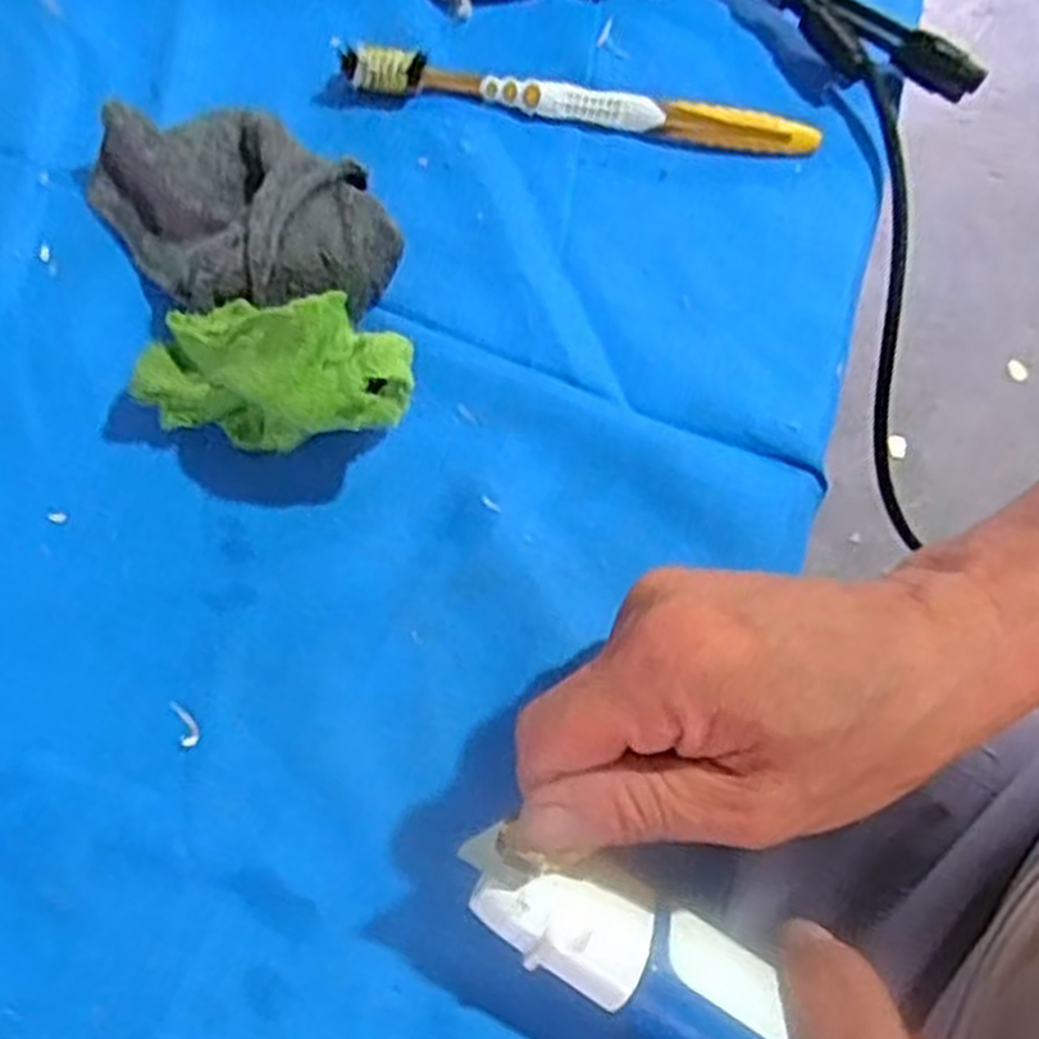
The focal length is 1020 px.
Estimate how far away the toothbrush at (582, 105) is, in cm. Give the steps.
Opposite edges: (340, 65), (820, 141)
Physical size parallel to the image plane ≈ 18.9 cm
Apparent size = sqrt((820 - 340)^2 + (141 - 65)^2) = 486 px
Distance from the camera = focal length * physical size / apparent size = 1020 * 18.9 / 486 = 39.7 cm
